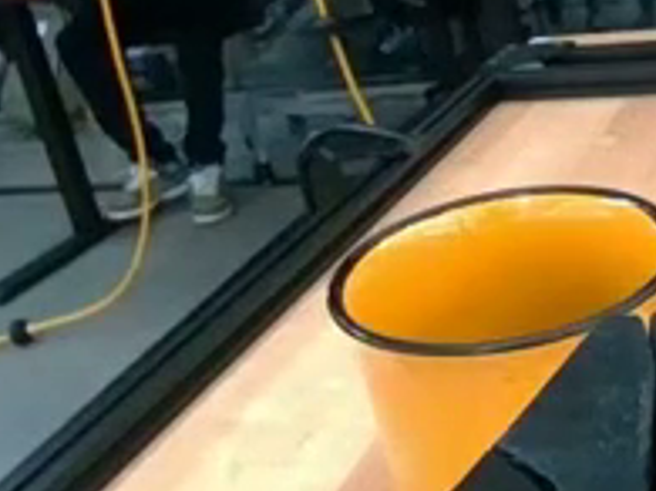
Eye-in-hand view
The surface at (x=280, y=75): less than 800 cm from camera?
Yep.

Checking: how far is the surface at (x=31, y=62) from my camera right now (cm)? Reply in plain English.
In this image, the depth of the surface at (x=31, y=62) is roughly 316.1 cm.

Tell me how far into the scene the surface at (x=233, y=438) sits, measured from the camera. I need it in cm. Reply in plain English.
The distance from the camera to the surface at (x=233, y=438) is 47.9 cm.

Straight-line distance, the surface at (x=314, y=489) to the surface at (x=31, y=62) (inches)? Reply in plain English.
A straight line from the surface at (x=314, y=489) to the surface at (x=31, y=62) would be 114.3 in long.

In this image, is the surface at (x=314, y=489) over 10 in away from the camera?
Yep.

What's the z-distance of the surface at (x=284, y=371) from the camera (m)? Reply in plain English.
Measured from the camera, the surface at (x=284, y=371) is 0.521 m away.

